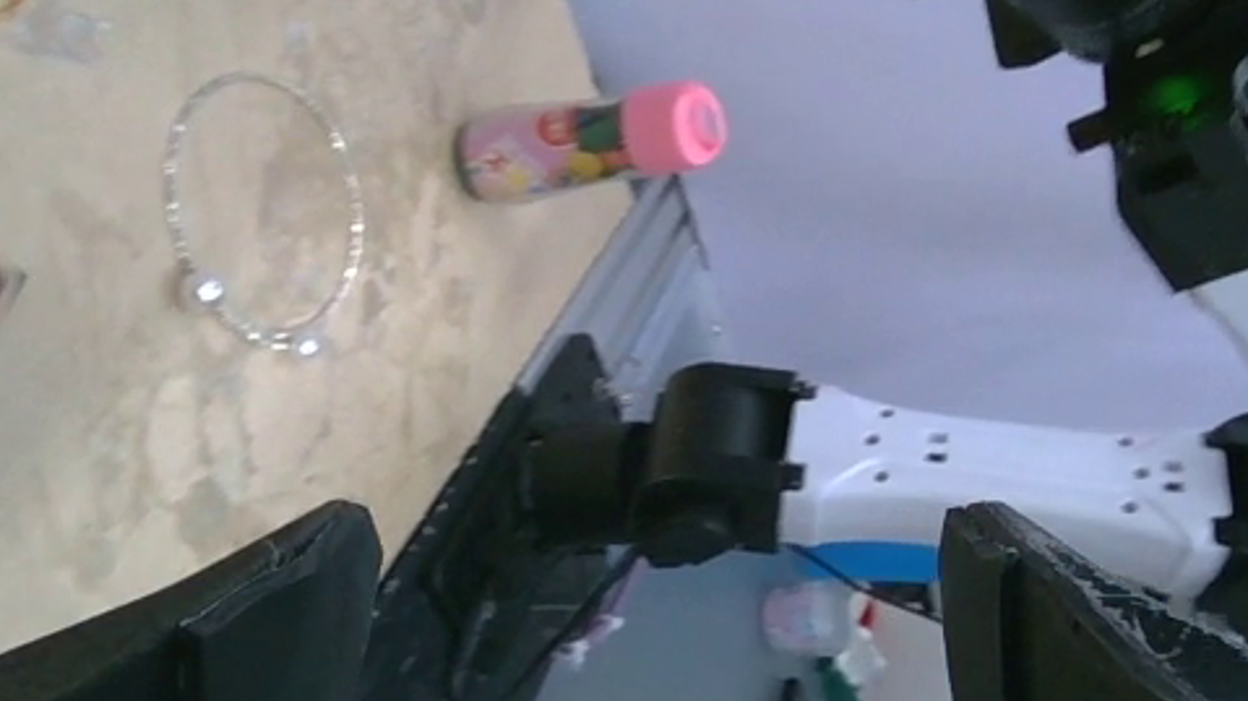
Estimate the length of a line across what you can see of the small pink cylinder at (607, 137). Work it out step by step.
Real size ≈ 13.6 cm
Edges: (456, 164), (723, 117)
Apparent size = sqrt((723 - 456)^2 + (164 - 117)^2) = 271 px
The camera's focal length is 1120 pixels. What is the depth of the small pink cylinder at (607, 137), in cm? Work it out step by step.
Depth = focal length * real size / apparent size = 1120 * 13.6 / 271 = 56.2 cm
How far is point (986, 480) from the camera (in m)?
0.494
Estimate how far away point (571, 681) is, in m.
0.612
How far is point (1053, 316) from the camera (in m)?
0.788
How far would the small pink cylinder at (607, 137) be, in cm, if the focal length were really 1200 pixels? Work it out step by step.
Depth = focal length * real size / apparent size = 1200 * 13.6 / 271 = 60.2 cm
